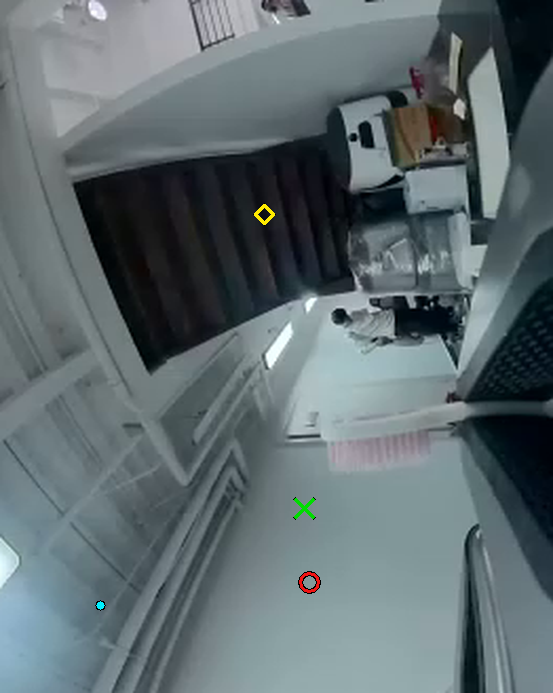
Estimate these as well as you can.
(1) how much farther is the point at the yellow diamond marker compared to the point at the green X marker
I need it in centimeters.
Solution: Just about 41 cm.
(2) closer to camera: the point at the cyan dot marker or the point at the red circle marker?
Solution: The point at the cyan dot marker, by the look of it.
